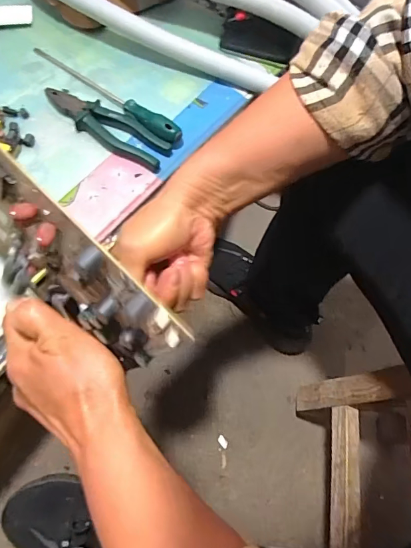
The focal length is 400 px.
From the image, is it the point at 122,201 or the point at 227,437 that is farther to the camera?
the point at 227,437

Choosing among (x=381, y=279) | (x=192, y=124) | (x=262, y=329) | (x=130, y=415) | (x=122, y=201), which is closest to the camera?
(x=130, y=415)

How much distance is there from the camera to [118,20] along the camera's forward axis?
533mm

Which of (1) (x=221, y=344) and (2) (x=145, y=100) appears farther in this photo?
(1) (x=221, y=344)

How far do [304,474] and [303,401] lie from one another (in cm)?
10.7

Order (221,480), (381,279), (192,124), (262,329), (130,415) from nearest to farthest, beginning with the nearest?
(130,415) → (381,279) → (192,124) → (221,480) → (262,329)

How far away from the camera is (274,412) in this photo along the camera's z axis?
719mm

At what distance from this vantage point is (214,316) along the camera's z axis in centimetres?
76.5

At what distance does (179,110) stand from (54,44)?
0.235m

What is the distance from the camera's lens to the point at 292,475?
0.689 metres

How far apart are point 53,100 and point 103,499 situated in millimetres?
481

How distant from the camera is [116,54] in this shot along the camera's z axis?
1.925 ft

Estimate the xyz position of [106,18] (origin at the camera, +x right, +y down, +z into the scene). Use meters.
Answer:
(-0.144, -0.376, 0.534)

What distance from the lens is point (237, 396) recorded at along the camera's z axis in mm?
715

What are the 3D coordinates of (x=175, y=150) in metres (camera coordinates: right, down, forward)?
(-0.042, -0.169, 0.531)

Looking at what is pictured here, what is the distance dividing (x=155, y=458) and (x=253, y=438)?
496 millimetres

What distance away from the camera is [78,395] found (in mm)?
253

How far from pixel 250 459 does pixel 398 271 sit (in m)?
0.432

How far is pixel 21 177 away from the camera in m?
0.204

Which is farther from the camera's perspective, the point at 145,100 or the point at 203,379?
the point at 203,379

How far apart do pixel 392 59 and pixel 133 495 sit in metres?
0.311

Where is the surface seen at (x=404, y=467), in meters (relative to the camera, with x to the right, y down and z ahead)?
(0.308, 0.298, 0.736)

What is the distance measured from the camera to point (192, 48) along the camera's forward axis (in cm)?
55.7
